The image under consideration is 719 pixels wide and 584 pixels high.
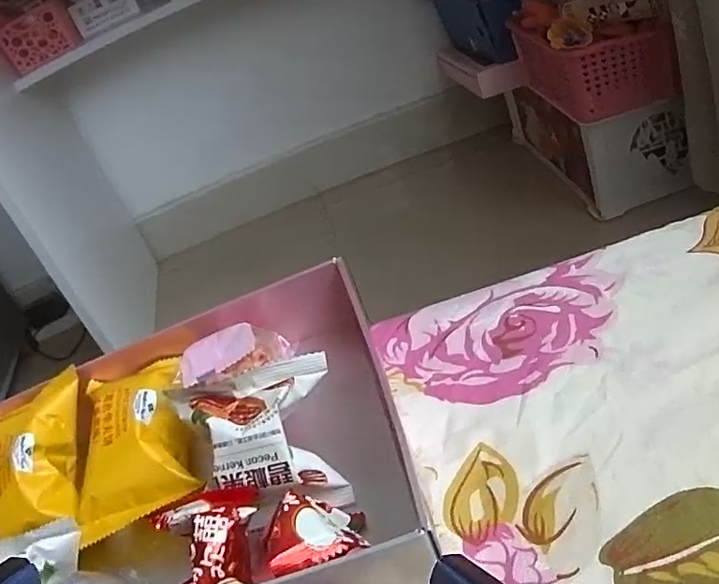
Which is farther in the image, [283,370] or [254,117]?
[254,117]

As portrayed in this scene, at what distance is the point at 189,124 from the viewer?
1.14 metres

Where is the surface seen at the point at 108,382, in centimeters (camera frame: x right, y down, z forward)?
(-13.8, 4.9, 36.7)

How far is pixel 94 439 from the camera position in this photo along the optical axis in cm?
32.9

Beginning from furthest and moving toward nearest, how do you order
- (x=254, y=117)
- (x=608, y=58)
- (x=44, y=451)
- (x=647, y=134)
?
(x=254, y=117), (x=647, y=134), (x=608, y=58), (x=44, y=451)

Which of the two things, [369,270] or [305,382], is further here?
[369,270]

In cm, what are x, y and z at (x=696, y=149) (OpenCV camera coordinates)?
(42.8, -19.0, 80.1)

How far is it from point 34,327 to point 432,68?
0.84m

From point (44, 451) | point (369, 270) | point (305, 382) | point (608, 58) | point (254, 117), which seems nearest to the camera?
point (305, 382)

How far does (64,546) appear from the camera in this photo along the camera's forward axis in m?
0.29

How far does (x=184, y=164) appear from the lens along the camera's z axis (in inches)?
46.03

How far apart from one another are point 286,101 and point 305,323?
831 mm

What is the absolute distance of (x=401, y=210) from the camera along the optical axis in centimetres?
112.8

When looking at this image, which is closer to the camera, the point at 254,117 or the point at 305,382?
the point at 305,382

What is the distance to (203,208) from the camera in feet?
4.00

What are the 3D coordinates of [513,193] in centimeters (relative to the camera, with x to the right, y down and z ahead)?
(24.1, -15.6, 106.9)

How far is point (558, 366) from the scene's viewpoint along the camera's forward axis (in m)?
0.34

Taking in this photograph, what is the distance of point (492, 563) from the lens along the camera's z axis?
26.5 centimetres

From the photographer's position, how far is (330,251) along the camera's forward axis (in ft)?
3.60

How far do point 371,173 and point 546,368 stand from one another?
0.94m

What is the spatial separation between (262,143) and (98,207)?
0.31 meters

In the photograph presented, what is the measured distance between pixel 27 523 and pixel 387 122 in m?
1.00

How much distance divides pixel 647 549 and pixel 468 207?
0.86 m
